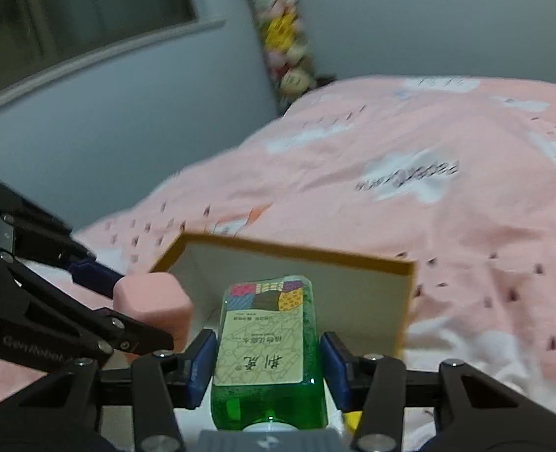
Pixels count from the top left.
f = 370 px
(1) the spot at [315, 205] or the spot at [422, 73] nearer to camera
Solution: The spot at [315, 205].
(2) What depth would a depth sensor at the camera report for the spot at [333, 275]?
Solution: 0.298 m.
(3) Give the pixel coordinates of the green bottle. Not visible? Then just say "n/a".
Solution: [266, 353]
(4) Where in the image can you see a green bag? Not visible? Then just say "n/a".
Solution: n/a
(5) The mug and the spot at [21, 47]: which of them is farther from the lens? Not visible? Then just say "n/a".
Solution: n/a
